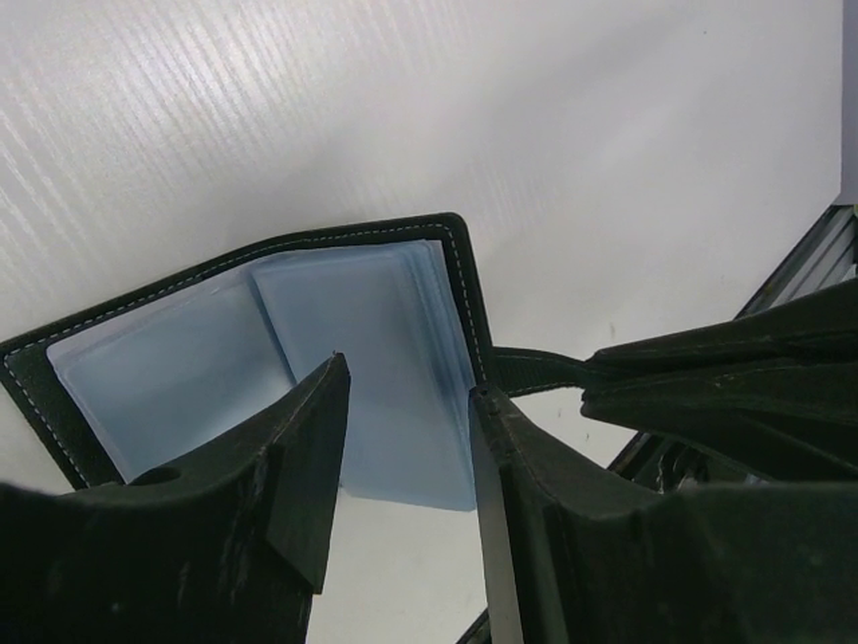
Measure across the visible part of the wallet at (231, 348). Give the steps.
Actual span ≈ 15.2 cm
Edges: (21, 336), (572, 369)
Span in pixels = √((572 - 21)² + (369 - 336)²) = 552 px
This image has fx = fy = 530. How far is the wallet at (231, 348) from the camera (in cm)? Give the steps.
Depth = focal length · actual span / span in pixels = 530 · 15.2 / 552 = 14.6 cm
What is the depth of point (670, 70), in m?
0.309
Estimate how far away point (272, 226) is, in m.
0.179
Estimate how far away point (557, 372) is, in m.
0.150
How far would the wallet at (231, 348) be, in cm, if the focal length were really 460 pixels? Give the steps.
Depth = focal length · actual span / span in pixels = 460 · 15.2 / 552 = 12.7 cm
